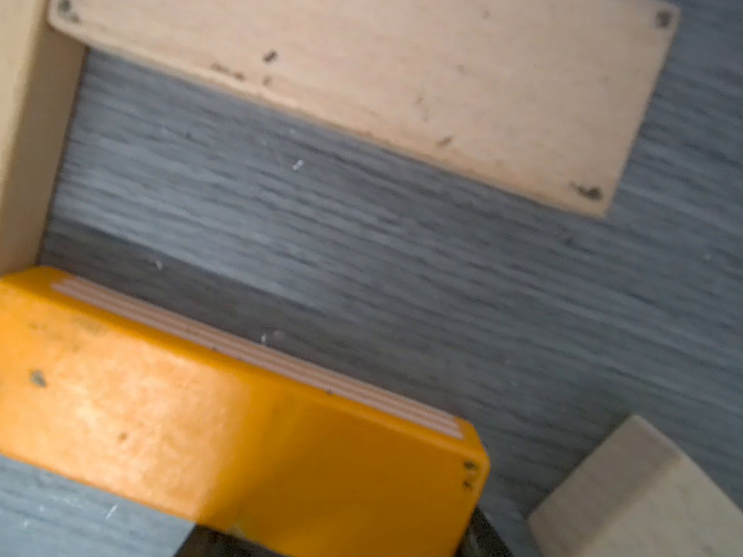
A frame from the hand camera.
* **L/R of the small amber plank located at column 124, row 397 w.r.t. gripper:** Left
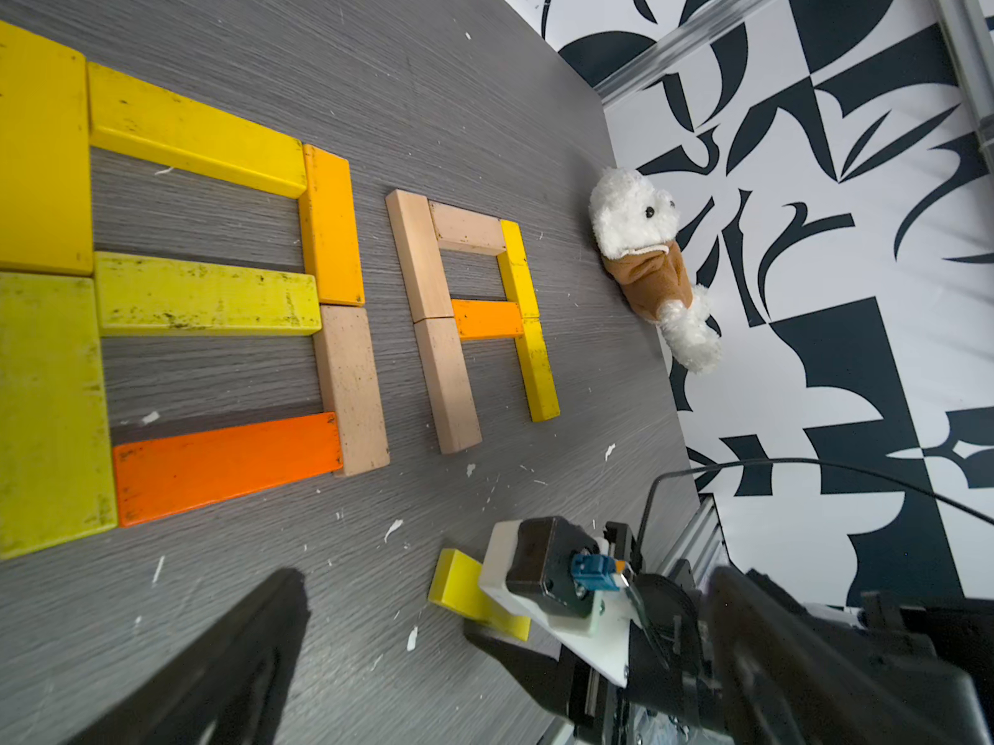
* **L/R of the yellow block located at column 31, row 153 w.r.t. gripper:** Left
